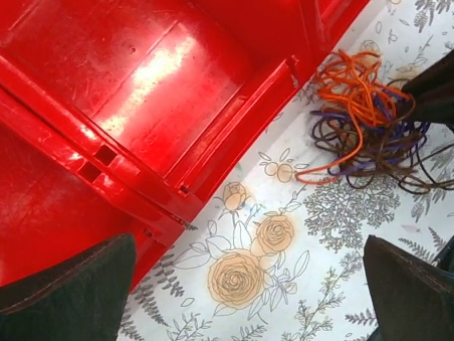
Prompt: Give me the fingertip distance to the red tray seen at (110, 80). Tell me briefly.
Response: The distance separating the red tray seen at (110, 80) from the fingertips is 14.9 centimeters.

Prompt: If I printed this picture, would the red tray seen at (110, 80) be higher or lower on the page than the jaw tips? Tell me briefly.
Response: The red tray seen at (110, 80) is higher in the picture.

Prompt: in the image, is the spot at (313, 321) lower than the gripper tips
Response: Yes.

